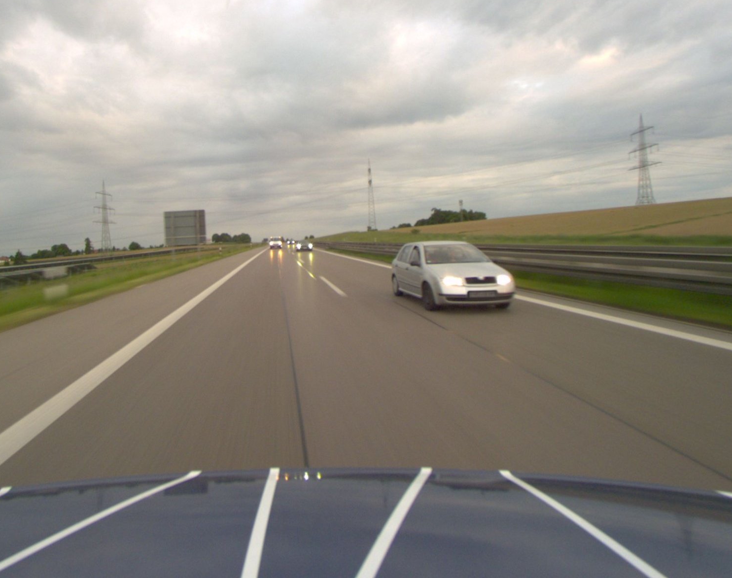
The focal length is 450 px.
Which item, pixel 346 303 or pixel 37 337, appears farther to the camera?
pixel 346 303

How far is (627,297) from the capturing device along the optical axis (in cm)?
1132

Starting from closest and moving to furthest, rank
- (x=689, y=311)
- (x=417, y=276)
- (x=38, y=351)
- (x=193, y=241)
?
(x=38, y=351) < (x=689, y=311) < (x=417, y=276) < (x=193, y=241)

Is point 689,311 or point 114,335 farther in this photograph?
point 689,311

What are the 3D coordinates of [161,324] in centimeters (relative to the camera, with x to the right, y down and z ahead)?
(-417, 76, 861)

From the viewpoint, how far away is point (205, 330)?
813 cm

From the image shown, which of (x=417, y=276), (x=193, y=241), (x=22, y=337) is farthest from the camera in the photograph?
(x=193, y=241)

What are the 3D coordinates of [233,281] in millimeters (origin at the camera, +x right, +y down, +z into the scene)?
(-5407, -256, 17470)

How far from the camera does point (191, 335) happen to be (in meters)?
7.71

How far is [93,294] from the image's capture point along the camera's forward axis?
524 inches

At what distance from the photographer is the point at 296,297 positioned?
41.8 ft

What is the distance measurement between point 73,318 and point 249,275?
11.4m

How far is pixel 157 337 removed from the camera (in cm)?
750

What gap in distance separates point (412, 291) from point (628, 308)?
4599mm

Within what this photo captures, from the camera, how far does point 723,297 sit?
29.4ft

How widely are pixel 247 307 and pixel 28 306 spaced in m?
6.70

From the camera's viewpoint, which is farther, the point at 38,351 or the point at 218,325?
the point at 218,325

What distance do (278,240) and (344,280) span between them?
62358 mm

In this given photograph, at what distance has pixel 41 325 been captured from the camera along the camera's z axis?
863 centimetres

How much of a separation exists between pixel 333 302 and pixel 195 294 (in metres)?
4.86

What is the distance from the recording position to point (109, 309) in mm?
10577

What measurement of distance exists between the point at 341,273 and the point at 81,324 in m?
13.6

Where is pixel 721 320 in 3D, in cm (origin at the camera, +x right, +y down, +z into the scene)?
(542, 43, 847)
